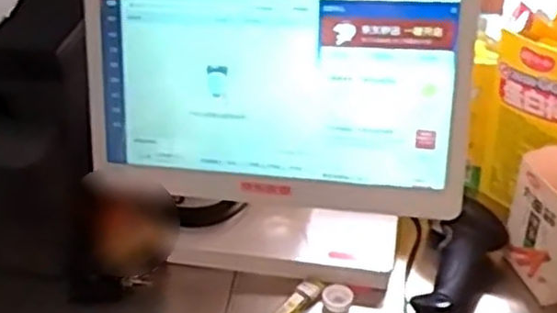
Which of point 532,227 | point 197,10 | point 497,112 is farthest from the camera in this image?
point 497,112

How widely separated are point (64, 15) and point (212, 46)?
149 mm

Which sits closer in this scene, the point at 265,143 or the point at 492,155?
the point at 265,143

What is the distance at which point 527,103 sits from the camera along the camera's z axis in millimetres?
753

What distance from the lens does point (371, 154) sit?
67.7cm

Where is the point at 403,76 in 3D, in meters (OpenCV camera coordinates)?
(0.110, -0.070, 0.653)

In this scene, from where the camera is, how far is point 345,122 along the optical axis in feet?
2.204

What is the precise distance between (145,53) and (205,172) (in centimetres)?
12.8

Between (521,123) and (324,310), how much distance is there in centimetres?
28.2

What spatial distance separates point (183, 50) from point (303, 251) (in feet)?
0.847

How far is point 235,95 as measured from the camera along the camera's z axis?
0.679 metres

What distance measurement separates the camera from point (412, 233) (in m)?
0.805

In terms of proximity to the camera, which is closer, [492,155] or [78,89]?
[78,89]

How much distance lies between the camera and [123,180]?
2.436 ft

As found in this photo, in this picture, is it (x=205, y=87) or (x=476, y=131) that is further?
(x=476, y=131)

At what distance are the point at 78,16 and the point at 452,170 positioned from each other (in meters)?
0.376

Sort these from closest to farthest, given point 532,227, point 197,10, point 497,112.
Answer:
point 197,10
point 532,227
point 497,112

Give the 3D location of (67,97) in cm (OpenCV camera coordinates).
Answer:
(-21.2, -5.9, 72.2)

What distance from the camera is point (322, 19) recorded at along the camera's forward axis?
64.4cm

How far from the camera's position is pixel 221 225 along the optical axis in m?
0.796

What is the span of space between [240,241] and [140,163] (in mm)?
147

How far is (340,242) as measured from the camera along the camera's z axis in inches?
31.50

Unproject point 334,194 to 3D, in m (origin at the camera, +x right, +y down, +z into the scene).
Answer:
(0.052, 0.036, 0.698)
